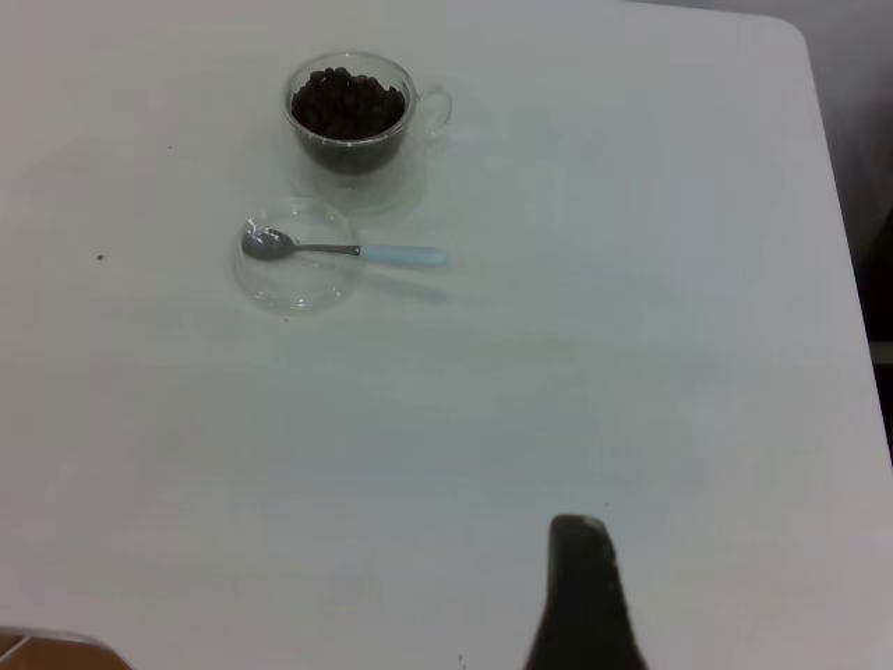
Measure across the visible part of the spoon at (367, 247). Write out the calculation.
Actual size ≈ 13.6 cm
Edge pixels: (241, 243), (443, 251)
Size in pixels = √((443 - 241)² + (251 - 243)²) = 202 px
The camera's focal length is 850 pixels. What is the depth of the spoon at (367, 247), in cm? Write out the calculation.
Depth = focal length · actual size / size in pixels = 850 · 13.6 / 202 = 57.2 cm
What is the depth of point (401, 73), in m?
0.57
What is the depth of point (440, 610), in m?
0.45
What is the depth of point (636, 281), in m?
0.57
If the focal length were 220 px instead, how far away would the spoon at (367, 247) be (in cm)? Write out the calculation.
Depth = focal length · actual size / size in pixels = 220 · 13.6 / 202 = 14.8 cm
